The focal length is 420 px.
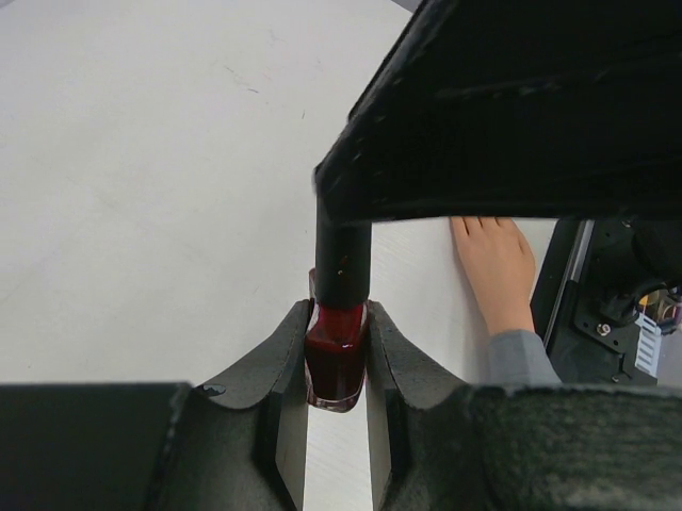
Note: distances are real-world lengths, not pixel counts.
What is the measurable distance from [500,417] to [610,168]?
5.9 cm

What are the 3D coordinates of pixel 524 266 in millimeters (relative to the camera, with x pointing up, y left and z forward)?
(-5, -197, 452)

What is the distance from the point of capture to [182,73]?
495mm

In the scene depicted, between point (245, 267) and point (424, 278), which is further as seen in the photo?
point (424, 278)

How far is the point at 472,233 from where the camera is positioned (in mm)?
471

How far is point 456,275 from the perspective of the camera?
0.470 meters

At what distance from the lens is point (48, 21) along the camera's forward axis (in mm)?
483

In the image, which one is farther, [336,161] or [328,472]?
[328,472]

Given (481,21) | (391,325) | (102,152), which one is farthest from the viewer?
(102,152)

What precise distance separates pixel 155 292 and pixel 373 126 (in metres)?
0.367

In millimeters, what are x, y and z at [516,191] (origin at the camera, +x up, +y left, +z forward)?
(13, -32, 78)

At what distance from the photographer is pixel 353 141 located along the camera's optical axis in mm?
80

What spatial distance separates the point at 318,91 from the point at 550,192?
505 millimetres

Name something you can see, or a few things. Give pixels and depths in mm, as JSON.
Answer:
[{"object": "long black cap", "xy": [343, 261], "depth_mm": 104}, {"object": "small dark red bottle", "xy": [336, 367], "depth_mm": 116}]

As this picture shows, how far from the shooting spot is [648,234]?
1.399 feet

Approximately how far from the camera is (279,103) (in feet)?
1.672

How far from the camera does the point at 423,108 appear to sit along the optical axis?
7.4 centimetres

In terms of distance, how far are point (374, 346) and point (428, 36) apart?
69mm
